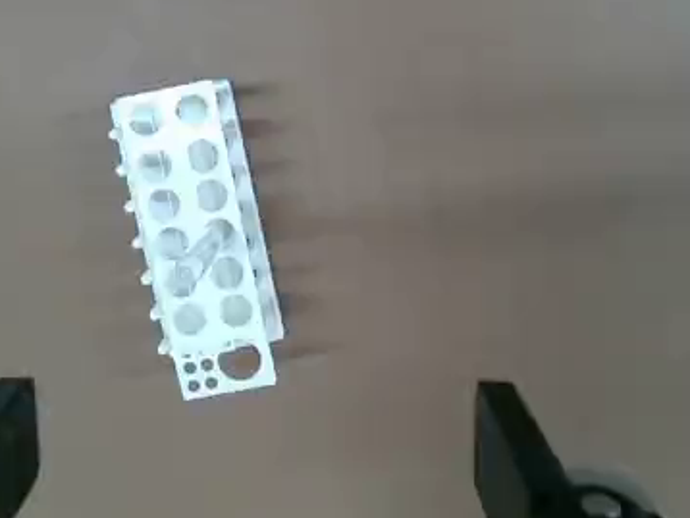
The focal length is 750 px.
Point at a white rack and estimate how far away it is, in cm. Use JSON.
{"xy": [195, 239], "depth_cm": 53.0}
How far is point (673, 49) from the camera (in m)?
0.592
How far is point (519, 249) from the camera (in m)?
0.614
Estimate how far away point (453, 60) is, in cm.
60.0
